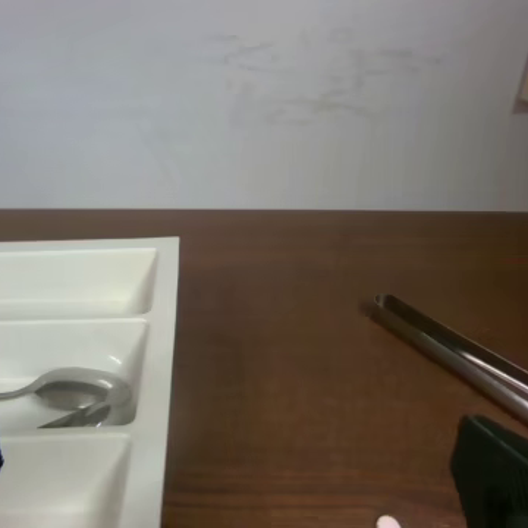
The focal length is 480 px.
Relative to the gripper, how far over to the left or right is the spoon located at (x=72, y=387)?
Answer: For the fingers to line up with the spoon located at (x=72, y=387), the hand should shift 10.4 cm left.
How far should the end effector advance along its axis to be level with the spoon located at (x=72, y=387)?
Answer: The remaining forward travel before the fingers are even with the spoon located at (x=72, y=387) is 19.1 cm.
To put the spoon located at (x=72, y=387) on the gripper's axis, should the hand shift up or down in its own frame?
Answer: In the tool frame, pointing straight at the spoon located at (x=72, y=387) requires the gripper to move down.
